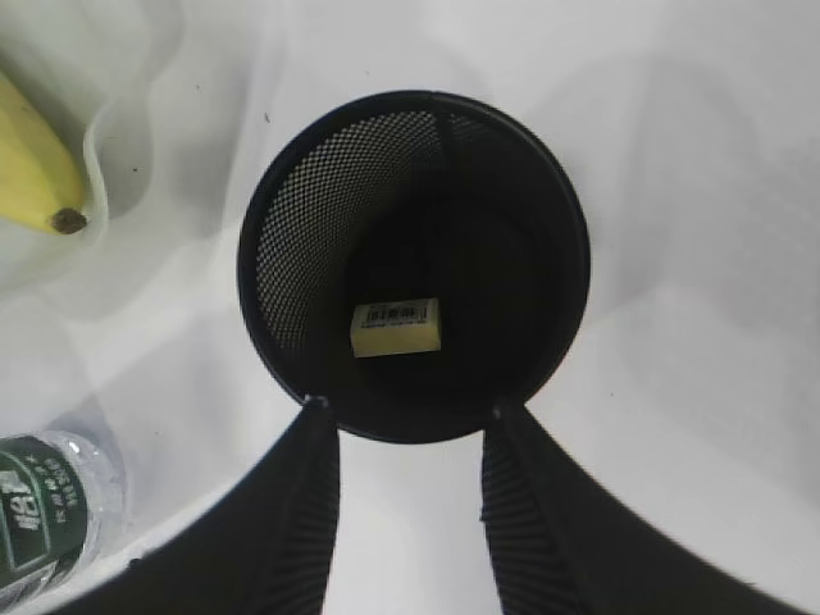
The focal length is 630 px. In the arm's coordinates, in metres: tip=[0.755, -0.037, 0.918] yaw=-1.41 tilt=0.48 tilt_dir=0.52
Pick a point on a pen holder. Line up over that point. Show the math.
Pen holder: pixel (277, 212)
Where the gripper would land: (457, 354)
Error right in the image ≈ -0.038 m
Error up in the image ≈ 0.045 m
Image right, in the arm's axes = (cos(yaw), sin(yaw)) = (cos(-1.41), sin(-1.41)) = (0.160, -0.987)
Image up, in the arm's axes = (-sin(yaw), cos(yaw)) = (0.987, 0.160)
Move = error right · image right + error up · image up = -0.038 · (0.160, -0.987) + 0.045 · (0.987, 0.160) = (0.038, 0.045) m
Goal = tip + move = (0.755, -0.037) + (0.038, 0.045) = (0.793, 0.008) m
Length of the move = √(0.038² + 0.045²) = 0.059 m
Lined up to begin with (within 0.02 m)? 0.059 ≥ 0.02, so no
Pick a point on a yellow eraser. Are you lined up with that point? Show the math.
Yellow eraser: pixel (397, 327)
Where the gripper would land: (457, 354)
Error right in the image ≈ -0.019 m
Error up in the image ≈ 0.012 m
Image right, in the arm's axes = (cos(yaw), sin(yaw)) = (cos(-1.41), sin(-1.41)) = (0.160, -0.987)
Image up, in the arm's axes = (-sin(yaw), cos(yaw)) = (0.987, 0.160)
Move = error right · image right + error up · image up = -0.019 · (0.160, -0.987) + 0.012 · (0.987, 0.160) = (0.009, 0.021) m
Goal = tip + move = (0.755, -0.037) + (0.009, 0.021) = (0.764, -0.016) m
Length of the move = √(0.009² + 0.021²) = 0.023 m
Lined up (within 0.02 m)? 0.023 ≥ 0.02, so no
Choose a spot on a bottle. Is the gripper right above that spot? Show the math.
Bottle: pixel (45, 514)
Where the gripper would land: (457, 354)
Error right in the image ≈ -0.135 m
Error up in the image ≈ -0.049 m
Image right, in the arm's axes = (cos(yaw), sin(yaw)) = (cos(-1.41), sin(-1.41)) = (0.160, -0.987)
Image up, in the arm's axes = (-sin(yaw), cos(yaw)) = (0.987, 0.160)
Move = error right · image right + error up · image up = -0.135 · (0.160, -0.987) + (-0.049) · (0.987, 0.160) = (-0.070, 0.125) m
Goal = tip + move = (0.755, -0.037) + (-0.070, 0.125) = (0.685, 0.088) m
Length of the move = √((-0.070)² + 0.125²) = 0.143 m
Lined up (within 0.02 m)? 0.143 ≥ 0.02, so no
